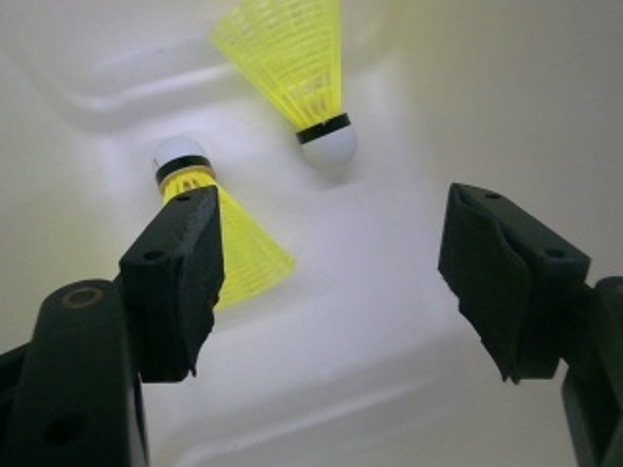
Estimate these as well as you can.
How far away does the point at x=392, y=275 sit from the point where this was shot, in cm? Approx. 22.3 cm.
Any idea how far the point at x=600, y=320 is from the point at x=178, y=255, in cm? Approx. 7.3 cm.
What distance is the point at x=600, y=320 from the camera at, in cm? Approx. 6.9 cm.
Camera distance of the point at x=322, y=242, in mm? Approx. 220 mm.
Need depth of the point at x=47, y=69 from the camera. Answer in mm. Approx. 212 mm.
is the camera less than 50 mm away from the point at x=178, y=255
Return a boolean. False
